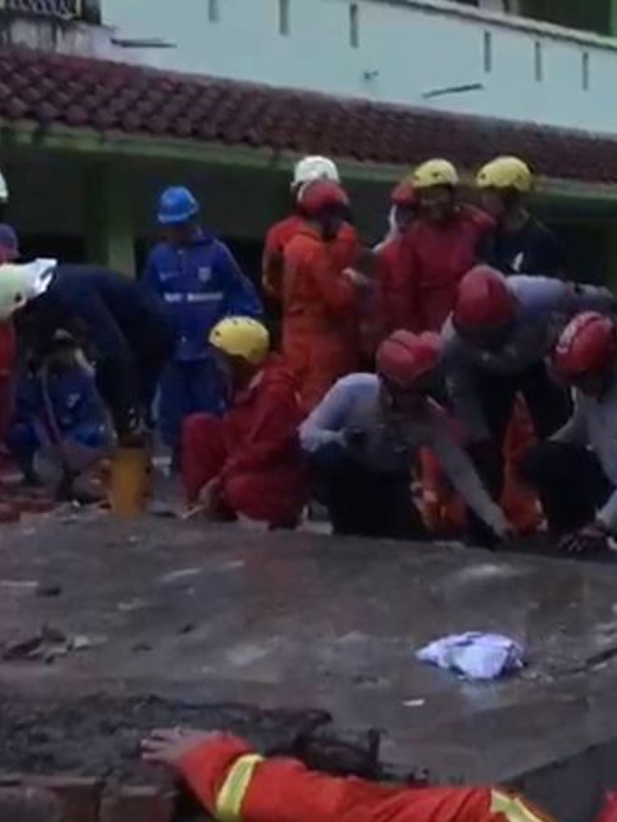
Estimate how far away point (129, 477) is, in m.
8.38
